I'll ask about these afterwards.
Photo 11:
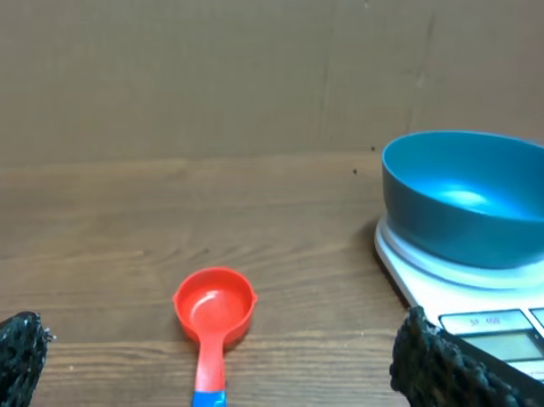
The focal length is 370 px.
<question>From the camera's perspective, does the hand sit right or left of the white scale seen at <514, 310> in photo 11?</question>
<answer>Left</answer>
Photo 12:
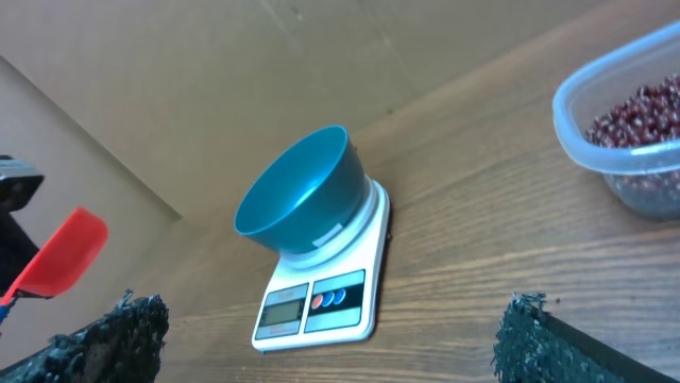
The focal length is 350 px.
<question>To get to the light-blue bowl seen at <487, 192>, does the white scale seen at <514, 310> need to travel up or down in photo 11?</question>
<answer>Up</answer>
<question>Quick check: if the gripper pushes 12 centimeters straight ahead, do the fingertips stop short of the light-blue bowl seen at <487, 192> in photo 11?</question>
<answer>Yes</answer>
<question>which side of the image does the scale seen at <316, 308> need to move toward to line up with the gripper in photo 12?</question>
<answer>Right</answer>
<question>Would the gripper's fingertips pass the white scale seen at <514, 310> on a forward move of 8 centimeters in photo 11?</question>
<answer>No</answer>
